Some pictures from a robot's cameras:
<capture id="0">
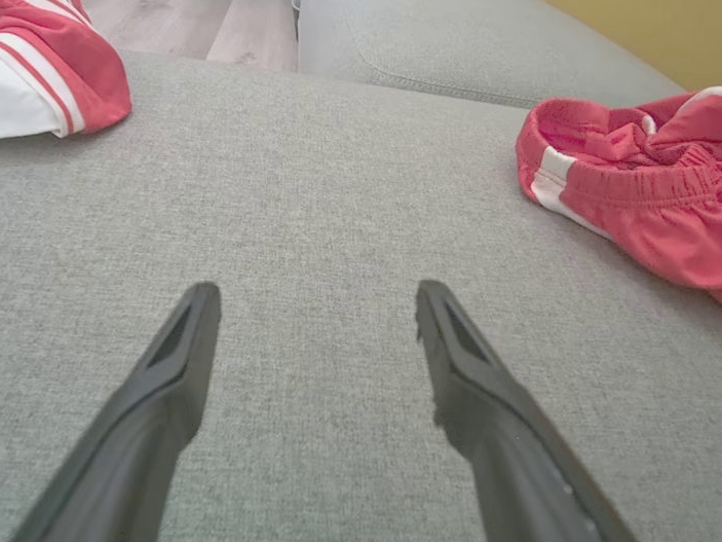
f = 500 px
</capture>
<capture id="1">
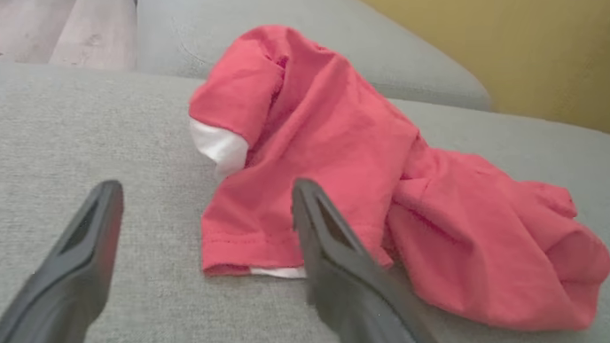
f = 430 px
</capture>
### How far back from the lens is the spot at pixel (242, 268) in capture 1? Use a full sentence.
From where the picture was taken, the spot at pixel (242, 268) in capture 1 is about 209 millimetres away.

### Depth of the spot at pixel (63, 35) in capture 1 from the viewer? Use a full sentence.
The z-distance from the camera to the spot at pixel (63, 35) in capture 1 is 1344 millimetres.

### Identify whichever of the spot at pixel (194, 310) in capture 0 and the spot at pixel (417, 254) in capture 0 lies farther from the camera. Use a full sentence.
Measured from the camera, the farther of the spot at pixel (194, 310) in capture 0 and the spot at pixel (417, 254) in capture 0 is the spot at pixel (417, 254) in capture 0.

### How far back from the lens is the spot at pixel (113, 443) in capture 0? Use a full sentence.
The estimated depth of the spot at pixel (113, 443) in capture 0 from the camera is 65 millimetres.

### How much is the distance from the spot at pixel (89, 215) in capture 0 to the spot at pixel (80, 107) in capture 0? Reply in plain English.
Straight-line distance, the spot at pixel (89, 215) in capture 0 to the spot at pixel (80, 107) in capture 0: 70 millimetres.

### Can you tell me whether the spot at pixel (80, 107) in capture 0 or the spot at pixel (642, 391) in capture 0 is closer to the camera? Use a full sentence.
Comparing the spot at pixel (80, 107) in capture 0 with the spot at pixel (642, 391) in capture 0, the nearer to the camera is the spot at pixel (642, 391) in capture 0.

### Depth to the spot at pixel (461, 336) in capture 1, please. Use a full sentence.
The camera is separated from the spot at pixel (461, 336) in capture 1 by 227 millimetres.

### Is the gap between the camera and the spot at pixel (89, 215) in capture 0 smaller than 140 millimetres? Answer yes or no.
No.

